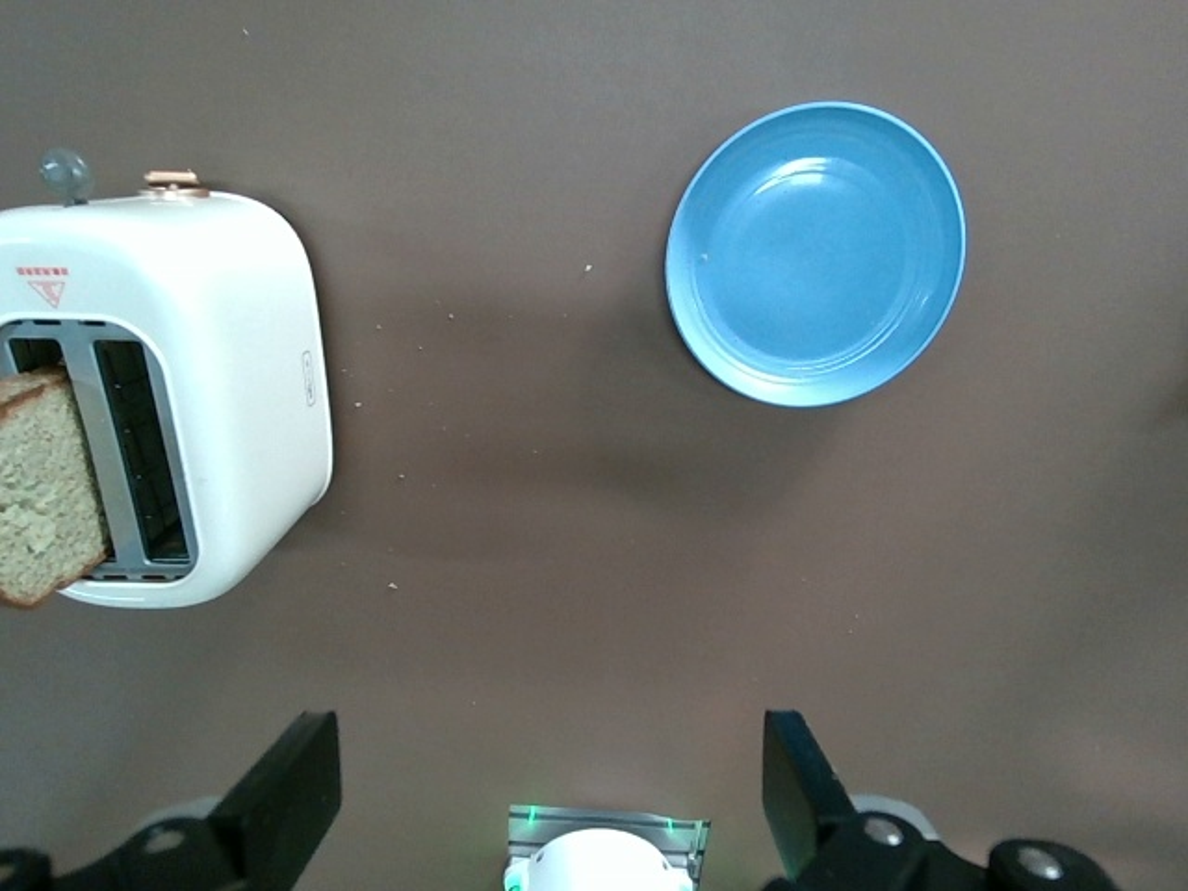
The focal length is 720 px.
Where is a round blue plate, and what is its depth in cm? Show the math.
Pixel: (813, 264)
Edges: (815, 104), (815, 405)
Size in the image = 405 - 104 = 301 px
Real size ≈ 19.6 cm
Distance from the camera = focal length × real size / size in the image = 720 × 19.6 / 301 = 46.9 cm
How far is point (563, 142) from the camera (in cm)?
47.1
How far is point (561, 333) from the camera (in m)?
0.519
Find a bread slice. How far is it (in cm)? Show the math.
Pixel: (51, 509)
Edges: (53, 368), (53, 591)
Size in the image = 591 - 368 = 223 px
Real size ≈ 11.6 cm
Distance from the camera = focal length × real size / size in the image = 720 × 11.6 / 223 = 37.5 cm
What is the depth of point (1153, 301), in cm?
50.9
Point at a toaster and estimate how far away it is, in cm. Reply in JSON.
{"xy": [171, 297], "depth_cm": 35.0}
